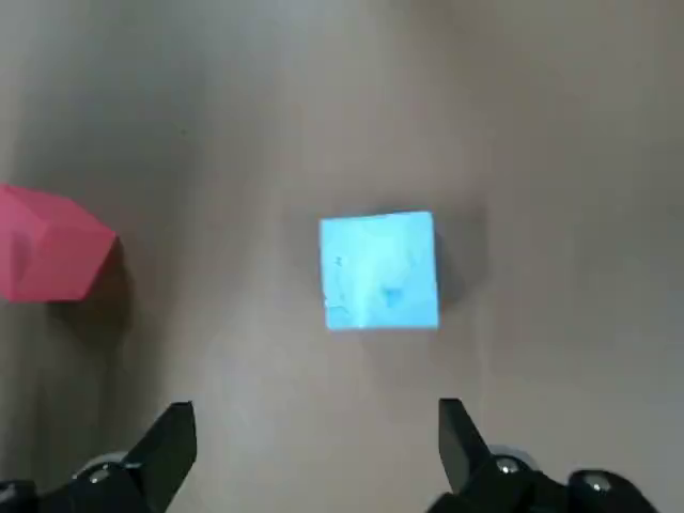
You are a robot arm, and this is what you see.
> Depth reading at the spot at (x=109, y=453)?
It's about 31.9 cm away.
> Depth reading at the blue foam block at (x=379, y=270)?
It's about 21.5 cm away.
> Depth reading at the spot at (x=428, y=300)?
It's about 21.0 cm away.
